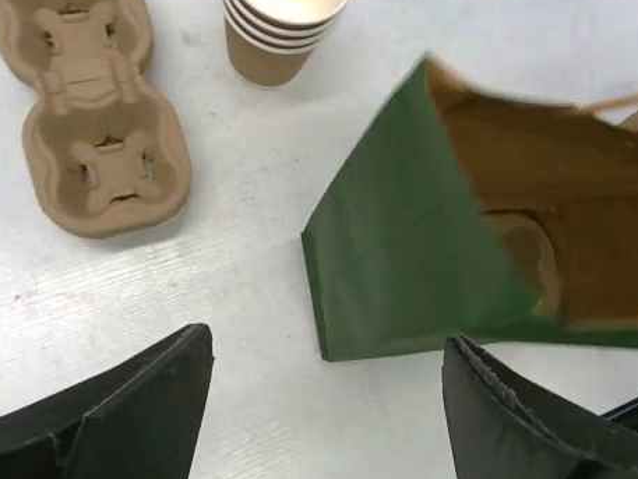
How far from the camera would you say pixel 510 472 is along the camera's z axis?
0.083m

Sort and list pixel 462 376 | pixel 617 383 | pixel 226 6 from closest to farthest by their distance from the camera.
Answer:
pixel 462 376
pixel 226 6
pixel 617 383

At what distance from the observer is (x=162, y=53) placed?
47.6cm

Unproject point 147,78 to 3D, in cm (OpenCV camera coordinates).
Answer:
(-14.2, -13.2, 47.0)

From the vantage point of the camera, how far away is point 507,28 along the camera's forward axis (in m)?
0.559

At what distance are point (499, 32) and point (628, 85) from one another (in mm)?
159

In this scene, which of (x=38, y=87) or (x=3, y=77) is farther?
(x=3, y=77)

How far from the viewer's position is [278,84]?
48.6 cm

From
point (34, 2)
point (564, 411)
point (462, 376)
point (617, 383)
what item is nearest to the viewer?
point (564, 411)

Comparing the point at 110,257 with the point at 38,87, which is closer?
the point at 38,87

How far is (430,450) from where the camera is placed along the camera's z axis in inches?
18.31

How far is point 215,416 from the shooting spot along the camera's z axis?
43.3cm

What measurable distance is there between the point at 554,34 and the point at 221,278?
16.68 inches

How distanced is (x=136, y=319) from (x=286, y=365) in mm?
126

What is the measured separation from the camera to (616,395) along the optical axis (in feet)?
1.687

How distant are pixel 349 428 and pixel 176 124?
0.277 m

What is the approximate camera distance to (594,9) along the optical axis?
58.9 cm

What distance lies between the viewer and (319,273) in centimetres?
41.5

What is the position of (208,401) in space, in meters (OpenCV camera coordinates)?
(-0.088, 0.129, 0.434)

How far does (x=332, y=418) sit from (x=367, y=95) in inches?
11.39

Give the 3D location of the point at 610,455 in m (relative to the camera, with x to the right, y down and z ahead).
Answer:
(0.036, 0.027, 0.065)

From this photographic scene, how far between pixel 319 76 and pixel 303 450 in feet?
1.070

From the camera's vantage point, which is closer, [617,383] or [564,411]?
[564,411]
